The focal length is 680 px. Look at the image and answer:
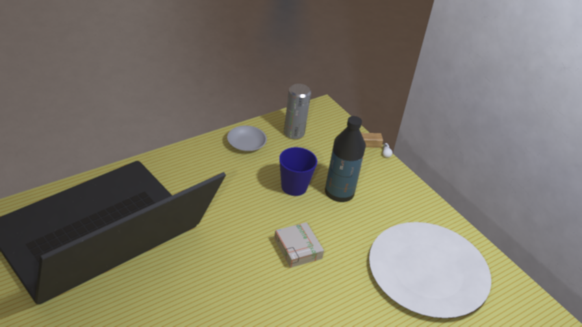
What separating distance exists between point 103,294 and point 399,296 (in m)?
0.562

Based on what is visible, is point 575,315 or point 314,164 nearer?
point 314,164

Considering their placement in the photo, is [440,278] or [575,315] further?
[575,315]

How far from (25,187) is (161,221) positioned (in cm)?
139.7

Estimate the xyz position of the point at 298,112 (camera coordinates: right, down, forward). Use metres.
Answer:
(0.018, -0.120, 1.609)

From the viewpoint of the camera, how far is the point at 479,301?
132.9 cm

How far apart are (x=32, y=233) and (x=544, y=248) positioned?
127.5 centimetres

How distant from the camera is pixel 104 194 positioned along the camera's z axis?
1.440 metres

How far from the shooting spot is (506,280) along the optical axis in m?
1.396

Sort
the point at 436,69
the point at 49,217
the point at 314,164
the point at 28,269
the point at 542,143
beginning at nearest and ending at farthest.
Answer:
the point at 28,269
the point at 49,217
the point at 314,164
the point at 542,143
the point at 436,69

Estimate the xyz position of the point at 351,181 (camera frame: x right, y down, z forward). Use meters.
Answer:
(0.131, 0.039, 1.479)

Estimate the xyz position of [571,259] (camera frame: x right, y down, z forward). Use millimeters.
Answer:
(718, 246, 1745)

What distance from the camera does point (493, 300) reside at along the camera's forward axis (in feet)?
4.439

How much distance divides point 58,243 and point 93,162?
1299 millimetres

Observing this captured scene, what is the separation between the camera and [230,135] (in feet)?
5.351

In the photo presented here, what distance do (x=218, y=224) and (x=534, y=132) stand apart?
84.5 centimetres

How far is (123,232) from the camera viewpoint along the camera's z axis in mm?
1170

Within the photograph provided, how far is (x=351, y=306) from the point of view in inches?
51.36

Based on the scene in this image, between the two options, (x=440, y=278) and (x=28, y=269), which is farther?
(x=440, y=278)

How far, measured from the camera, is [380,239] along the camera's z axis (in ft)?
4.681

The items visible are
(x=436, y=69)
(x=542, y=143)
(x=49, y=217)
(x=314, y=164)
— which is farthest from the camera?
(x=436, y=69)

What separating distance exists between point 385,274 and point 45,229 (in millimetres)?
683

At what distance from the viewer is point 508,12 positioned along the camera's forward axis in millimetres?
1671
